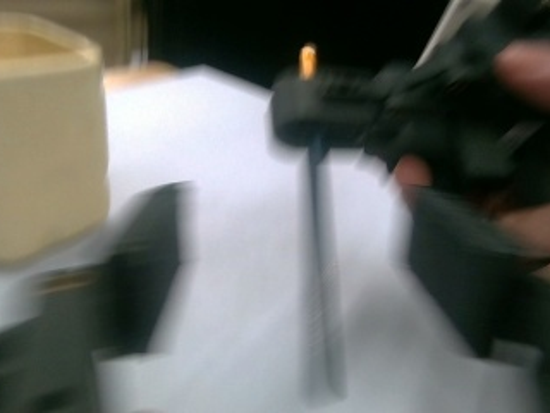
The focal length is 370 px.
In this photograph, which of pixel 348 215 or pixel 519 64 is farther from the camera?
pixel 348 215

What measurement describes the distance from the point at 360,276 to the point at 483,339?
0.177 meters

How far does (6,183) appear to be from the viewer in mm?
174

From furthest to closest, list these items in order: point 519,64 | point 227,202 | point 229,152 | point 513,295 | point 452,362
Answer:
1. point 229,152
2. point 227,202
3. point 452,362
4. point 519,64
5. point 513,295

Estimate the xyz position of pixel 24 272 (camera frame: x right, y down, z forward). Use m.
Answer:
(-0.135, 0.036, 0.193)

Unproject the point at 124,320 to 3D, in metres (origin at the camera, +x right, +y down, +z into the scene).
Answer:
(-0.030, 0.023, 0.073)

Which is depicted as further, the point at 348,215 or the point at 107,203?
the point at 348,215

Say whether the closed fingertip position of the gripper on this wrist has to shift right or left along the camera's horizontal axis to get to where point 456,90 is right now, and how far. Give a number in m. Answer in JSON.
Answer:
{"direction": "right", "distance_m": 0.065}

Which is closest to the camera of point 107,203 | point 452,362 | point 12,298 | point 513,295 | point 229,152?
point 513,295

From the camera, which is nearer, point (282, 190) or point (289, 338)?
point (289, 338)

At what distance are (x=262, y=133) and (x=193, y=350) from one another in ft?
0.818

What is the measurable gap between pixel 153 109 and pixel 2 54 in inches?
6.77

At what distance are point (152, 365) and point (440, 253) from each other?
143 mm

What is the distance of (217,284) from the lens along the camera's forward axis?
0.214m

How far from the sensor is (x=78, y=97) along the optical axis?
0.184 m

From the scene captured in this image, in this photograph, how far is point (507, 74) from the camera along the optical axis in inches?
5.32

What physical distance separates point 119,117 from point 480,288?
35.4cm

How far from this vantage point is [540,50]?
13.1 centimetres

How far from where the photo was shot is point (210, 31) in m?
0.938

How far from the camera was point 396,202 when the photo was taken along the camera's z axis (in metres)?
0.324

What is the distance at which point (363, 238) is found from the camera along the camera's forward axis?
27.6 centimetres

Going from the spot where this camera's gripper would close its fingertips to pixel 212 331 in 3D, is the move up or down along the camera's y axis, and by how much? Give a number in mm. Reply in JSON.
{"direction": "down", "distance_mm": 62}

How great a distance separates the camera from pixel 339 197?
0.314 m

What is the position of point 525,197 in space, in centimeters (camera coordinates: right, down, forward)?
(9.5, -0.4, 14.5)

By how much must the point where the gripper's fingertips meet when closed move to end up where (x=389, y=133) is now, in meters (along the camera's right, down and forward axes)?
(0.043, -0.033, 0.048)

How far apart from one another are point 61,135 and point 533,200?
21.3cm

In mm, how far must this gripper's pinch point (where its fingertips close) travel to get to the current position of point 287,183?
204
